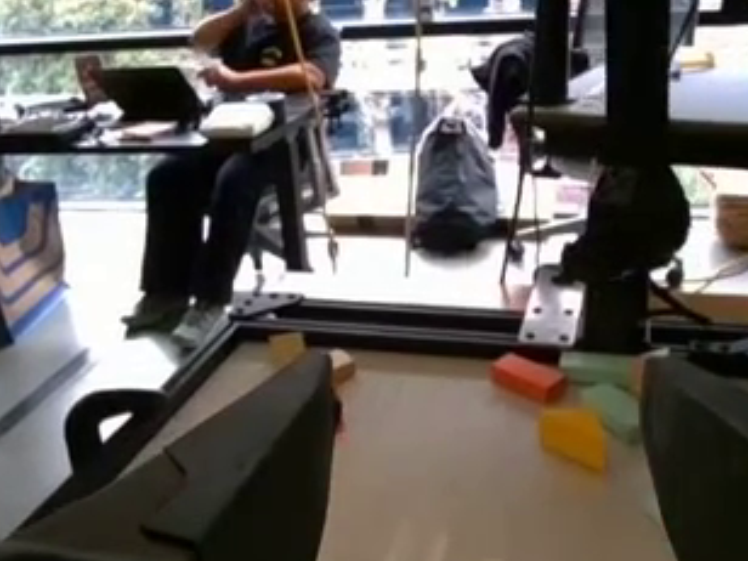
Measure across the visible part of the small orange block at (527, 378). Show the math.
True size ≈ 6.5 cm
Edges: (491, 365), (562, 391)
Size in pixels = √((562 − 491)² + (391 − 365)²) = 76 px
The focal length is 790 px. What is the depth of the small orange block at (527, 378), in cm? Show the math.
Depth = focal length × true size ÷ size in pixels = 790 × 6.5 ÷ 76 = 67.6 cm
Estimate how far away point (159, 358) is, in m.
2.608
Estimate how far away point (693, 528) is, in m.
0.089
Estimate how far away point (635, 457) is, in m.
0.580
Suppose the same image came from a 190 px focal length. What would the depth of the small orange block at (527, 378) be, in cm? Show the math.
Depth = focal length × true size ÷ size in pixels = 190 × 6.5 ÷ 76 = 16.2 cm
